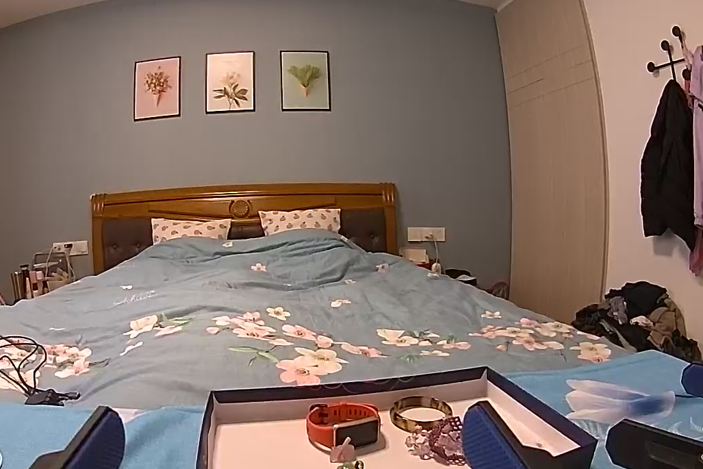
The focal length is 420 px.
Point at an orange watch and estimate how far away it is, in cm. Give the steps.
Position in the image: (361, 426)
Endpoints: (307, 428), (379, 424)
Span in pixels = √((379 − 307)² + (428 − 424)²) = 72 px
Real span ≈ 6.2 cm
Depth = focal length × real span ÷ span in pixels = 420 × 6.2 ÷ 72 = 36.2 cm
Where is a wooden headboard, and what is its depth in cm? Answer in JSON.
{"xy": [122, 216], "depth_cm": 229.3}
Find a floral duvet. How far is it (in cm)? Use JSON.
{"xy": [144, 306], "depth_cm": 107.3}
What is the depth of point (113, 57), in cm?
219.8
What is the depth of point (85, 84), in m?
2.213
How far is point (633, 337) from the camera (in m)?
1.237
